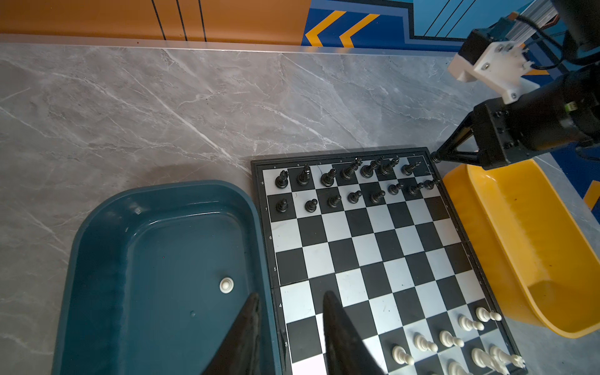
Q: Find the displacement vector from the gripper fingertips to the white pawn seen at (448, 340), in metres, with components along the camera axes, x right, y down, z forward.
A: (0.191, 0.127, 0.161)
